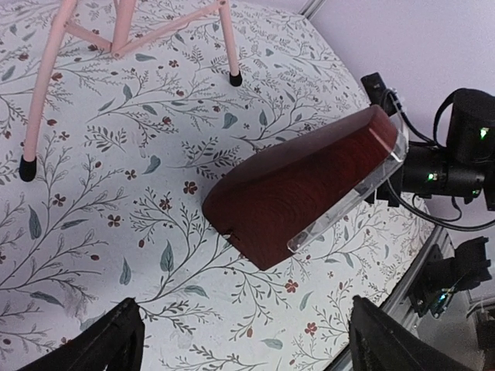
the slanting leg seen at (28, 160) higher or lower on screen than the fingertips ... higher
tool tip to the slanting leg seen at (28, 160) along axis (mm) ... 119
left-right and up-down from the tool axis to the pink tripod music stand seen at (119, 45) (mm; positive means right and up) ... (-154, 122)
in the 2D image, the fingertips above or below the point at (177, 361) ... above
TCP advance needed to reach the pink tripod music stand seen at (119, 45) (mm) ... 250
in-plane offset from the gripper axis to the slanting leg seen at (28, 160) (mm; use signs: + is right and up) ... (-207, 23)
